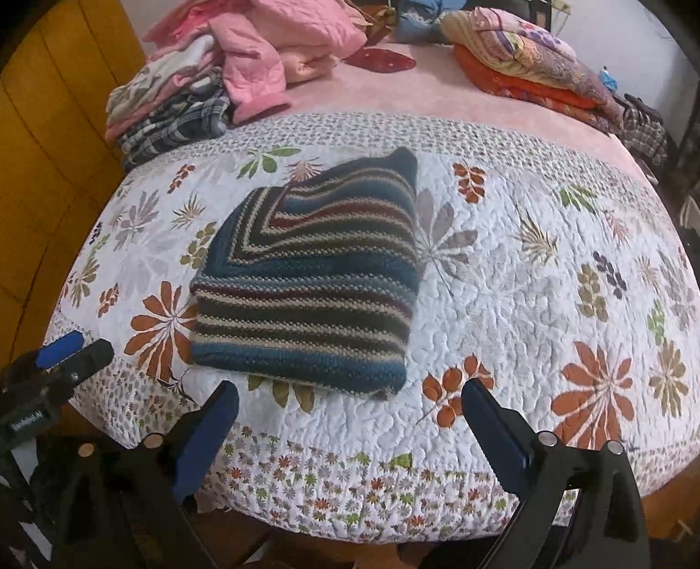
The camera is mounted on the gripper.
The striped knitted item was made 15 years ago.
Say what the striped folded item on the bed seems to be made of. Knitted yarn, perhaps wool
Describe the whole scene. A bed is covered with a white quilt printed with leaves and flowers, and a striped knitted item lies folded on it. Piles of clothes and folded bedding sit towards the far end, and dark gripper parts show along the bottom and left edges.
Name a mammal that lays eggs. The echidna is a mammal that lays eggs.
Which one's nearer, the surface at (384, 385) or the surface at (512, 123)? The surface at (384, 385)
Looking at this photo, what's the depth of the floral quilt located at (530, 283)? 300 mm
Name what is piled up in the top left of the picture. Folded clothes and a pink puffy garment
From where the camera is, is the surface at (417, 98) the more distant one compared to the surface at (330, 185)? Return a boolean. True
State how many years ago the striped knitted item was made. 15 years ago
